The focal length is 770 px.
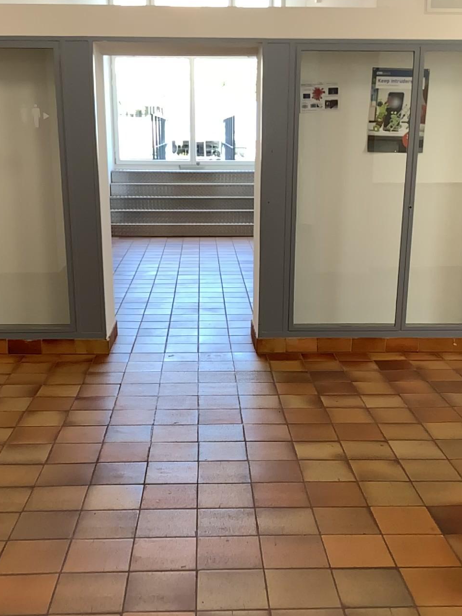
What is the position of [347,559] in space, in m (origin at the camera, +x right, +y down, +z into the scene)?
(0.45, 0.96, 2.91)

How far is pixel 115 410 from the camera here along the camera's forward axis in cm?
448

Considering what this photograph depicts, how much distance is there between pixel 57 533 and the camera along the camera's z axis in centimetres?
309

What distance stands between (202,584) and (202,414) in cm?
174

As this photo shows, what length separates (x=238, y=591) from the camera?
8.85ft

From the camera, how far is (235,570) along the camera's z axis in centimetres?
283

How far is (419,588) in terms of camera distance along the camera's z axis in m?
2.72

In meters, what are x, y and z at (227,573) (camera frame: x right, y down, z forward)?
(-0.01, 0.98, 2.81)

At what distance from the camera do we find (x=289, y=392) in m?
4.79

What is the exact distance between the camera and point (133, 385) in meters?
4.92

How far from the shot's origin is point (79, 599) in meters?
2.65

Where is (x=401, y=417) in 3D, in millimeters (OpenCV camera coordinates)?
(974, 628, 4370)

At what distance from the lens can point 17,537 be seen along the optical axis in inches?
120
